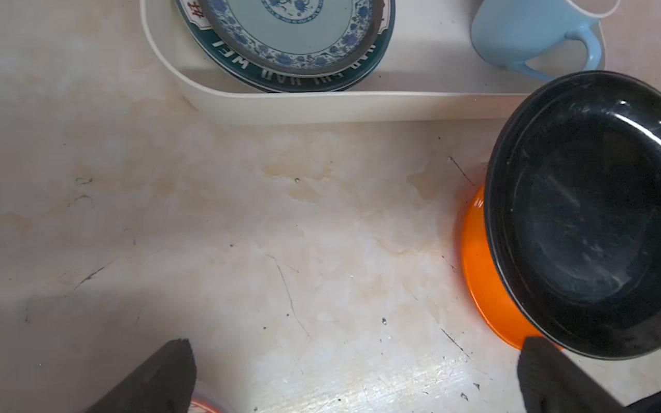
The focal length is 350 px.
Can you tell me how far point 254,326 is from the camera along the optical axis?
0.260 m

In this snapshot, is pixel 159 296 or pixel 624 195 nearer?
pixel 624 195

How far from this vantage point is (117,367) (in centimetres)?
23.9

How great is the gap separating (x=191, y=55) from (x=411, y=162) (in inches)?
7.82

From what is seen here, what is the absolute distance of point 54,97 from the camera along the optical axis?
0.243 m

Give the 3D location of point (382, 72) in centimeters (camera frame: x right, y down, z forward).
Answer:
(4.8, -11.5, 30.5)

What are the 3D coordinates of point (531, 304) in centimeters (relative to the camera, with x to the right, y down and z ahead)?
(10.9, 4.9, 18.8)

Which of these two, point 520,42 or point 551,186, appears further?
point 520,42

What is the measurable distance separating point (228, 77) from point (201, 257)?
0.421ft

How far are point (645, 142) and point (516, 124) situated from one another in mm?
96

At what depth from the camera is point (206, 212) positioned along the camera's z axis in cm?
26.0

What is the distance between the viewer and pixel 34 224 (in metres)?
0.235

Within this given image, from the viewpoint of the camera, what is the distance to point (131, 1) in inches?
10.25

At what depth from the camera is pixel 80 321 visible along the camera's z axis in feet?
0.774

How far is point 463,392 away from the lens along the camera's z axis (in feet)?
0.960

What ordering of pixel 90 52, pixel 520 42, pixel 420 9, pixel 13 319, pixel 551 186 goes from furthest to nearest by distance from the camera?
pixel 420 9, pixel 520 42, pixel 90 52, pixel 13 319, pixel 551 186

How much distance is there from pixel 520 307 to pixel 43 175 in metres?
0.299

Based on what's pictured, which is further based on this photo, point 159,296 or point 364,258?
point 364,258

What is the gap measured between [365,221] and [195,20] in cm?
19.1

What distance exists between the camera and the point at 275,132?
27.9 centimetres

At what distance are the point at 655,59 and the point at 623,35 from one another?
56mm

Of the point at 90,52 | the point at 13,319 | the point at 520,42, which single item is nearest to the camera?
the point at 13,319

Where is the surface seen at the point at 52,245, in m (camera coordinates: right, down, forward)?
(-0.176, 0.022, 0.236)
